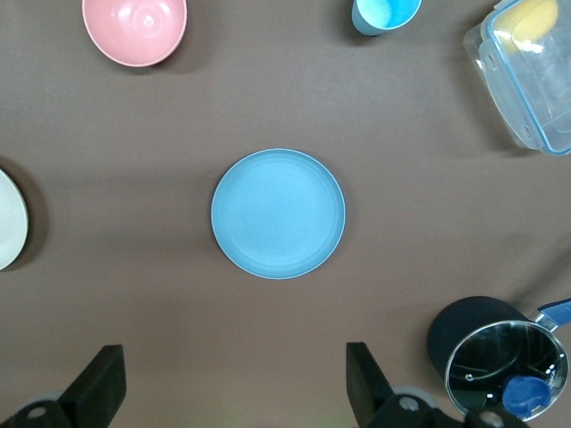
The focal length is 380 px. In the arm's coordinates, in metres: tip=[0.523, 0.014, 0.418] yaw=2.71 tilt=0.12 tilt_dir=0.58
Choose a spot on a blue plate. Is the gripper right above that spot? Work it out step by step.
Blue plate: at (277, 205)
Spot straight below the gripper: (269, 191)
Error right in the image ≈ 0.012 m
Error up in the image ≈ -0.022 m
Image right, in the arm's axes = (cos(yaw), sin(yaw)) = (cos(2.71), sin(2.71)) = (-0.908, 0.418)
Image up, in the arm's axes = (-sin(yaw), cos(yaw)) = (-0.418, -0.908)
Move = error right × image right + error up × image up = 0.012 × (-0.908, 0.418) + (-0.022) × (-0.418, -0.908) = (-0.002, 0.025) m
New position = tip + move = (0.523, 0.014) + (-0.002, 0.025) = (0.521, 0.039) m
Length of the move = √((-0.002)² + 0.025²) = 0.025 m
Lined up (within 0.02 m)? 0.025 ≥ 0.02, so no
